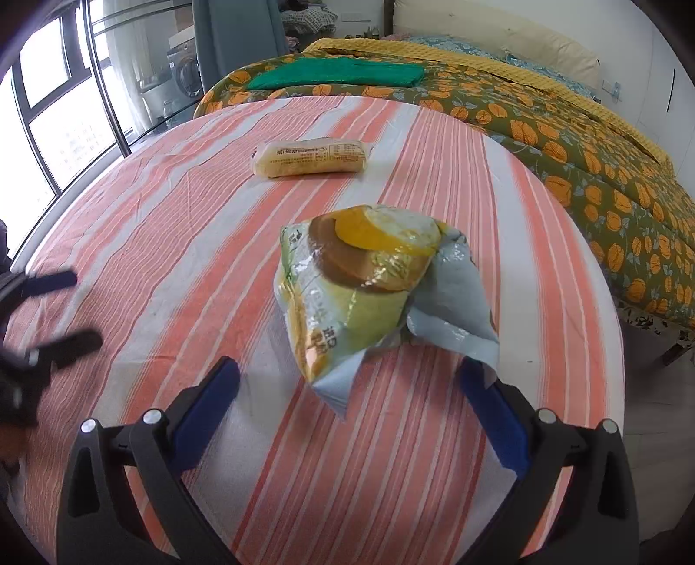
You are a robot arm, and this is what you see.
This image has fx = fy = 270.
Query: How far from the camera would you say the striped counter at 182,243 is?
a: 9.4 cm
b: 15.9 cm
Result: b
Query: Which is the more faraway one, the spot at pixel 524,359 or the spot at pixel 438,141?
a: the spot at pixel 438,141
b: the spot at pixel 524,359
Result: a
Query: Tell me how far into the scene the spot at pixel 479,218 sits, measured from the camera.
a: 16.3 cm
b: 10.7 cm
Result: a
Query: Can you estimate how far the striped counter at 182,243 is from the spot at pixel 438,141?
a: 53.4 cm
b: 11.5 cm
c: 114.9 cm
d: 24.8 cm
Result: d
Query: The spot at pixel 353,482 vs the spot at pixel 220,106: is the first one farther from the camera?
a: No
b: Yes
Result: a
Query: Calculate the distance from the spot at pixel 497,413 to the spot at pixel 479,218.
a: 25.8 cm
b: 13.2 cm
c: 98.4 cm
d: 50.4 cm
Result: b
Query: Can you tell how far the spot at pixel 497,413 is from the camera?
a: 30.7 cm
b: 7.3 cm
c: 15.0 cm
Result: b
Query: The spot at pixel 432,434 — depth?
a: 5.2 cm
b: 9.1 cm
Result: b
